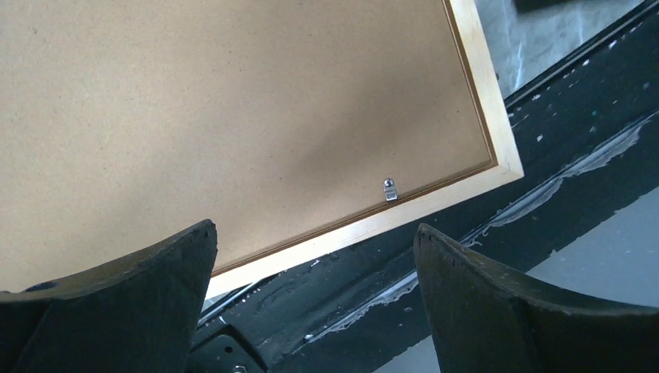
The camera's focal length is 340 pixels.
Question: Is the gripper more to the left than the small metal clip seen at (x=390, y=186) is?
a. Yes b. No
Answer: a

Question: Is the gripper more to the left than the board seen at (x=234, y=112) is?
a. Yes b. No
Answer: b

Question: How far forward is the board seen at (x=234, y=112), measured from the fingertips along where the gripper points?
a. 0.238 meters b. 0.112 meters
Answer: b

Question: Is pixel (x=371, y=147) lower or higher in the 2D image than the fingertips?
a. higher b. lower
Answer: a

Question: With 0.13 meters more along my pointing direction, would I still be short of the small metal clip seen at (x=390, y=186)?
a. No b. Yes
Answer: a

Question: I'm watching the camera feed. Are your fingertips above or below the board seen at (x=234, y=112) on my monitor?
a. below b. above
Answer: a

